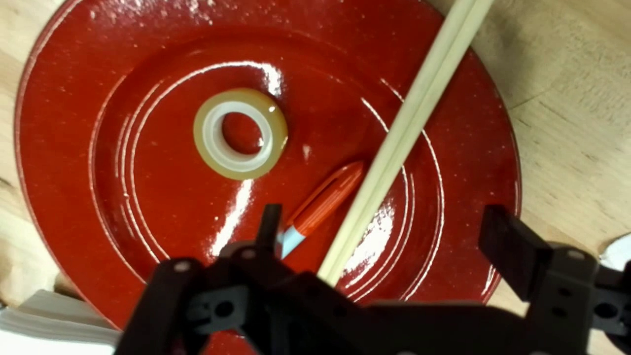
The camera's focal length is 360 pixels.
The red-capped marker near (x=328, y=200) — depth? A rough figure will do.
roughly 19cm
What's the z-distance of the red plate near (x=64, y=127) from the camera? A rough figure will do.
roughly 19cm
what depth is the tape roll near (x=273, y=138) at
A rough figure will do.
roughly 18cm
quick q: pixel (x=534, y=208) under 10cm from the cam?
no
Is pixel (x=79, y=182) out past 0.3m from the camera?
no
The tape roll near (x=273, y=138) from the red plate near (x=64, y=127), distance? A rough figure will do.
roughly 11cm
